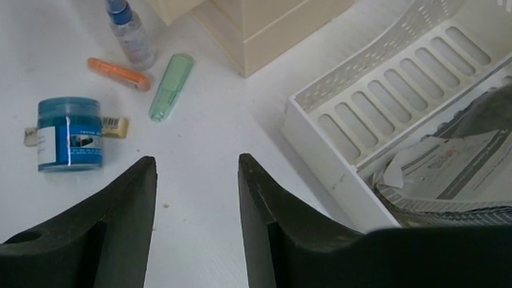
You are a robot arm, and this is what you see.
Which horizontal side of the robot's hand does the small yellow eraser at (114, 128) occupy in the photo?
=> Left.
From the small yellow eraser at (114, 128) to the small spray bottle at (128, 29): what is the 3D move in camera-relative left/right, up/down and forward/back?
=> Right: 2.4 cm; up: 10.2 cm; back: 3.7 cm.
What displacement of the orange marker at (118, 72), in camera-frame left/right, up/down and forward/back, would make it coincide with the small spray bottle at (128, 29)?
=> Right: 2.3 cm; up: 3.9 cm; back: 5.2 cm.
